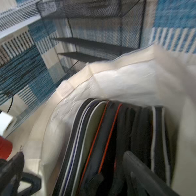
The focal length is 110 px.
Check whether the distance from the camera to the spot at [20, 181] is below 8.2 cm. no
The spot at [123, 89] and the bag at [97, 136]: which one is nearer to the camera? the bag at [97, 136]
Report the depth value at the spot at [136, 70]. 25 cm
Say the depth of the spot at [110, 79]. 29 cm
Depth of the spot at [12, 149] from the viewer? 41 cm
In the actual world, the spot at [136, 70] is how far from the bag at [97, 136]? 15 cm
